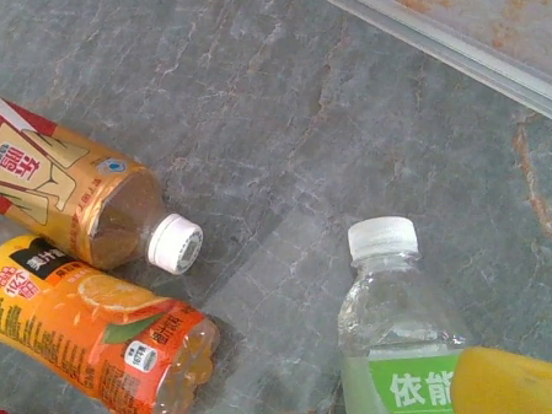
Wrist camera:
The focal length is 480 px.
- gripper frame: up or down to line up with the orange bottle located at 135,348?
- down
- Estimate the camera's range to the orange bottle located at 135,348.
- 21.8cm
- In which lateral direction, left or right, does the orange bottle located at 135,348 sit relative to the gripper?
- left
